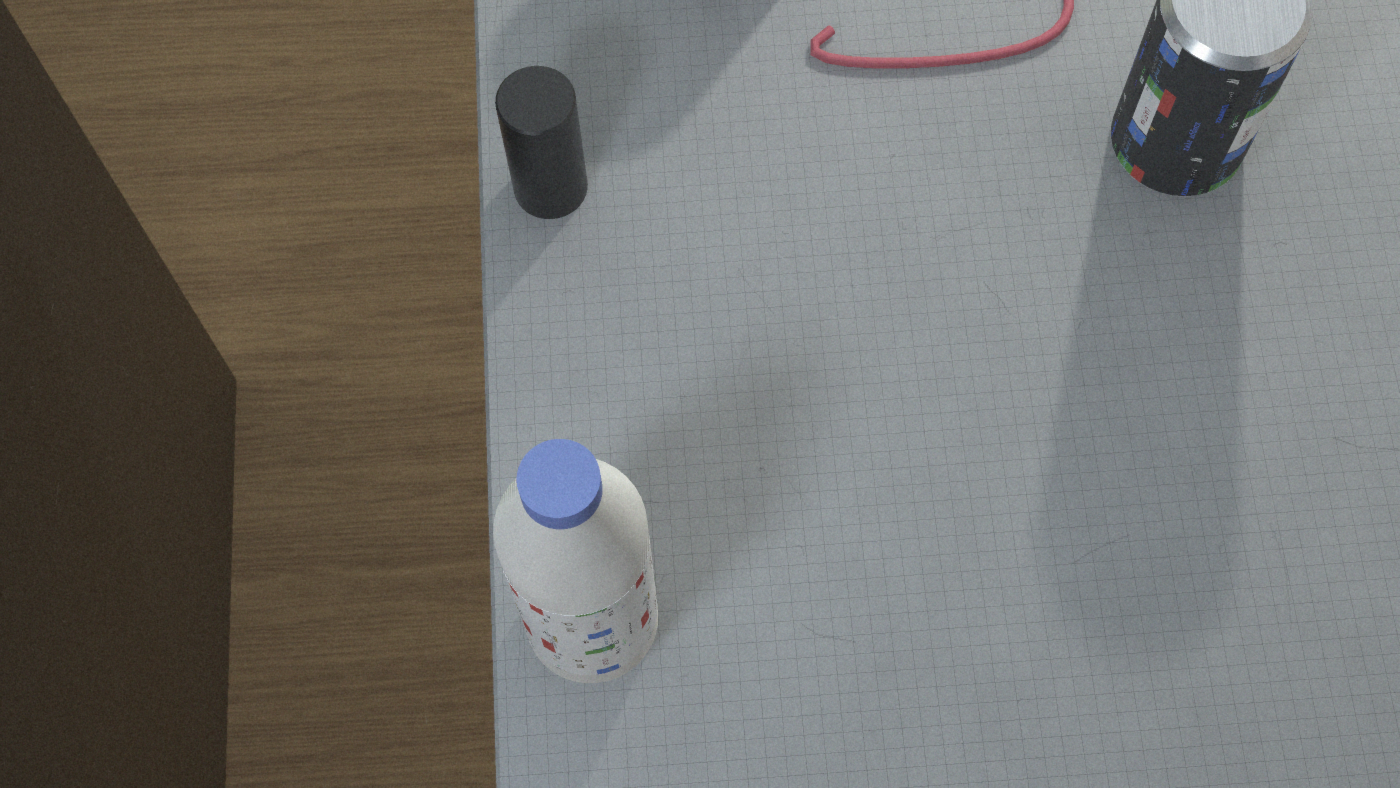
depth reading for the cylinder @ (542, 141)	84 cm
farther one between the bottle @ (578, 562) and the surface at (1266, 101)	The surface at (1266, 101)
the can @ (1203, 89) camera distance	82 cm
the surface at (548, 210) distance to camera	90 cm
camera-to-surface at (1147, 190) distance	91 cm
